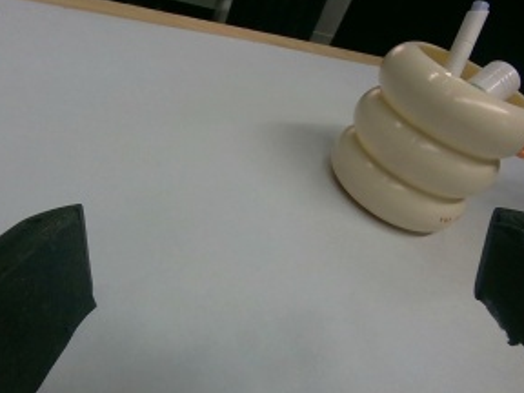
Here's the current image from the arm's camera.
[request] Find the distance between the cream ringed pen holder and the camera. (Unit: inches) A rough figure will do.
[reply] 9 inches
[request] how wide would u say the cream ringed pen holder is
(Unit: inches) A rough figure will do.
[reply] 4 inches
